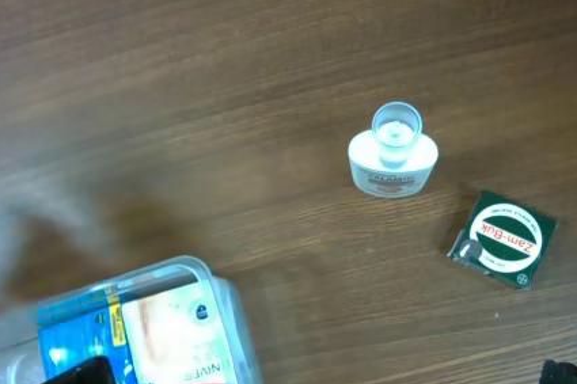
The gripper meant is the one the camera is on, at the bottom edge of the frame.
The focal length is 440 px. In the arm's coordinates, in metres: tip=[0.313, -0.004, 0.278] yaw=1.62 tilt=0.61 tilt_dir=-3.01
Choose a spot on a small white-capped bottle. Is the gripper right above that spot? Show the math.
Small white-capped bottle: at (391, 148)
Going straight down, the gripper lands at: (358, 319)
Error right in the image: about 0.023 m
Error up in the image: about 0.111 m
Image right, in the arm's axes = (cos(yaw), sin(yaw)) = (cos(1.62), sin(1.62)) = (-0.049, 0.999)
Image up, in the arm's axes = (-sin(yaw), cos(yaw)) = (-0.999, -0.049)
Move = error right * image right + error up * image up = 0.023 * (-0.049, 0.999) + 0.111 * (-0.999, -0.049) = (-0.112, 0.018) m
Target = tip + move = (0.313, -0.004) + (-0.112, 0.018) = (0.201, 0.014) m
Distance to move = sqrt((-0.112)^2 + 0.018^2) = 0.113 m
Lined up (within 0.02 m)? 0.113 >= 0.02, so no
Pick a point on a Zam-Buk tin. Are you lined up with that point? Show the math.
Zam-Buk tin: at (503, 240)
Going straight down, the gripper lands at: (358, 319)
Error right in the image: about 0.118 m
Error up in the image: about 0.064 m
Image right, in the arm's axes = (cos(yaw), sin(yaw)) = (cos(1.62), sin(1.62)) = (-0.049, 0.999)
Image up, in the arm's axes = (-sin(yaw), cos(yaw)) = (-0.999, -0.049)
Move = error right * image right + error up * image up = 0.118 * (-0.049, 0.999) + 0.064 * (-0.999, -0.049) = (-0.070, 0.115) m
Target = tip + move = (0.313, -0.004) + (-0.070, 0.115) = (0.243, 0.111) m
Distance to move = sqrt((-0.070)^2 + 0.115^2) = 0.135 m
Lined up (within 0.02 m)? 0.135 >= 0.02, so no
